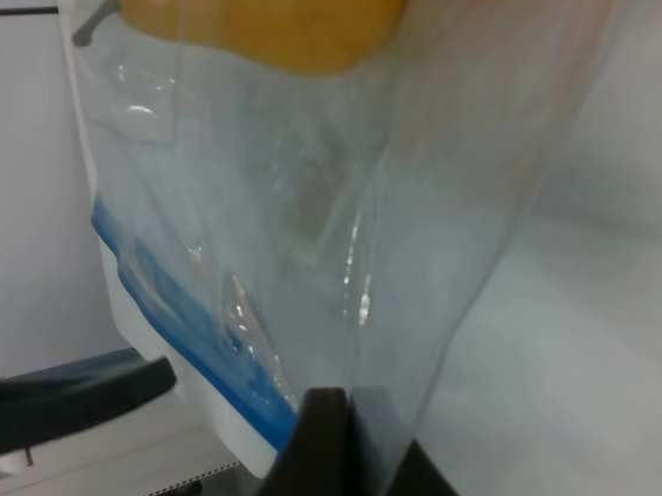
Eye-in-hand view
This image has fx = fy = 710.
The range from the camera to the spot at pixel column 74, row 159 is 76.7 centimeters.
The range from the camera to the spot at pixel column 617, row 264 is 16.6 centimeters.
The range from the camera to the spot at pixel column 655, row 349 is 16.2 centimeters.
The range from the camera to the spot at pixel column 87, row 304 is 82.1 centimeters.
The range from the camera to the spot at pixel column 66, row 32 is 71.8 centimeters.
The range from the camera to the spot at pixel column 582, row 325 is 17.9 centimeters.
